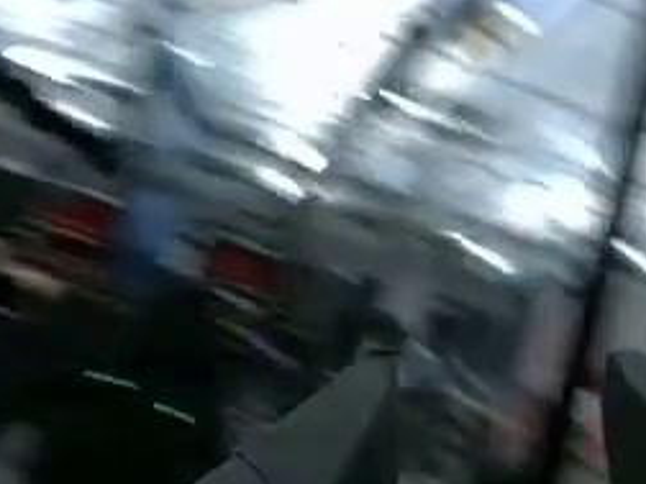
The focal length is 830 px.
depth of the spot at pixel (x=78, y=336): 0.68 m
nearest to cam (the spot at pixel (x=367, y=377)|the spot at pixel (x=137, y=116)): the spot at pixel (x=367, y=377)
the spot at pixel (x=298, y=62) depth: 3.50 m
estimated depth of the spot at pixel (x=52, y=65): 3.66 m
